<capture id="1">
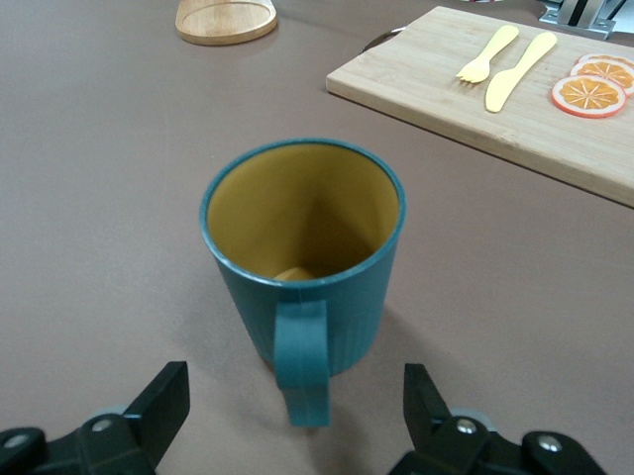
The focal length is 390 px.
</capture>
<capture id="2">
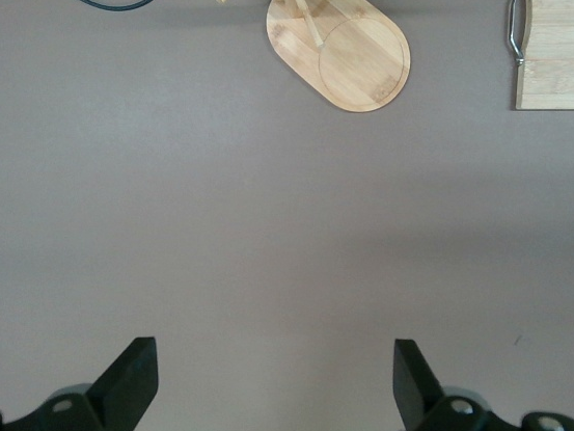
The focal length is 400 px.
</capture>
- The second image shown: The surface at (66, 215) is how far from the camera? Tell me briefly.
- Around 63.2 cm.
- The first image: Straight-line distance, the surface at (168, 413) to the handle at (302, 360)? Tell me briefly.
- I get 5.1 cm.
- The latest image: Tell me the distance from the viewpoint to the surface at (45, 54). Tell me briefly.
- Roughly 59.1 cm.
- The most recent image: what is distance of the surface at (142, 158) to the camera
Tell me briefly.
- Estimated at 61.0 cm.
